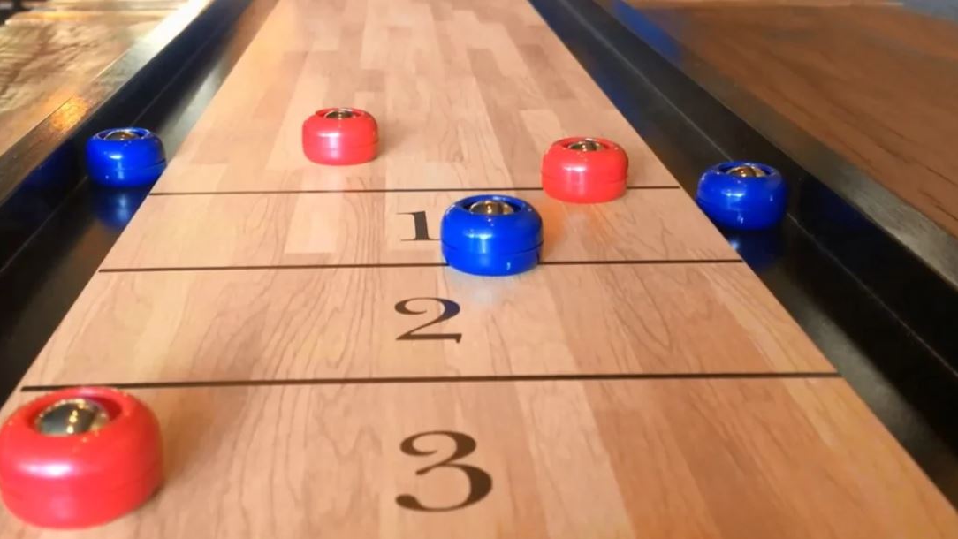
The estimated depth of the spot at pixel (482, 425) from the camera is 69.5 cm.
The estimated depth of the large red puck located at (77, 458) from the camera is 62.2 cm.
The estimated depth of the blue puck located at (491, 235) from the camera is 81.7 cm.
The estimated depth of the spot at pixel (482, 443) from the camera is 68.3 cm.
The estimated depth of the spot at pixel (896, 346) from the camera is 77.2 cm.
